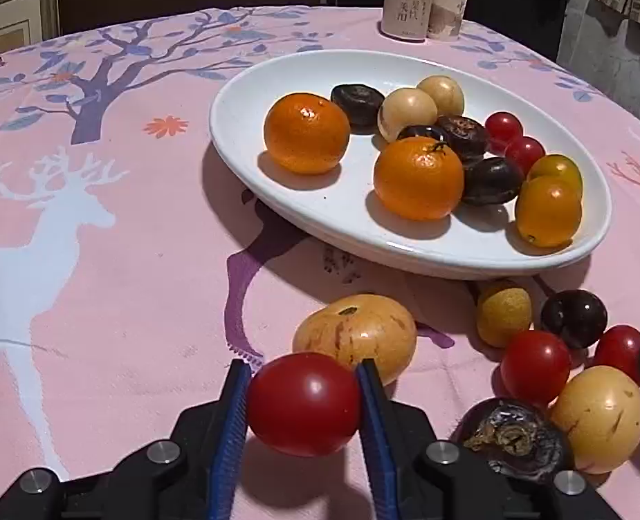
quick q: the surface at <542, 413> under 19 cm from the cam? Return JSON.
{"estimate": true}
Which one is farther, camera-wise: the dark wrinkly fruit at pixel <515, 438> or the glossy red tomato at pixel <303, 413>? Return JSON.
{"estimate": "dark wrinkly fruit"}
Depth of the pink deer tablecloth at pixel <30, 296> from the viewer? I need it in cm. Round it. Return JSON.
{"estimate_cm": 17}
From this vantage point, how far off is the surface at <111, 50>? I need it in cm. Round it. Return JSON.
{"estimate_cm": 43}
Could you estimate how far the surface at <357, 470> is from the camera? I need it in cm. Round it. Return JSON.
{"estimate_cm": 13}
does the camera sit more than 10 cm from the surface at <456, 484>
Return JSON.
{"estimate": false}
